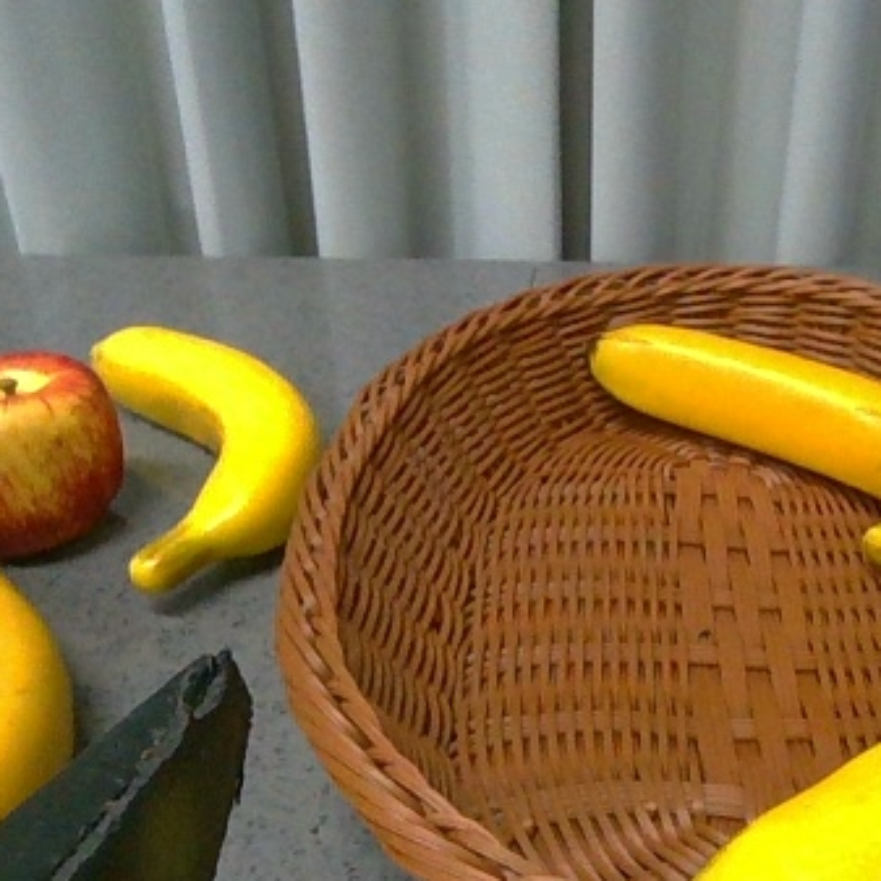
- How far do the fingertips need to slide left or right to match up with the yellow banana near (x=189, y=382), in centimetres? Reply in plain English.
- About 15.9 cm left, I think.
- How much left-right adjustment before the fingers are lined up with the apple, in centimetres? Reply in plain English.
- My estimate is 19.2 cm left.
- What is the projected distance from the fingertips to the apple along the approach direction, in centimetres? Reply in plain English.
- Around 23.0 cm forward.
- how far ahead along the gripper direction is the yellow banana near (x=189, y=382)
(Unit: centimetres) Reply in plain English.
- Roughly 30.8 cm.
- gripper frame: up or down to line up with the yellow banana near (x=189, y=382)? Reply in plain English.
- Move down.
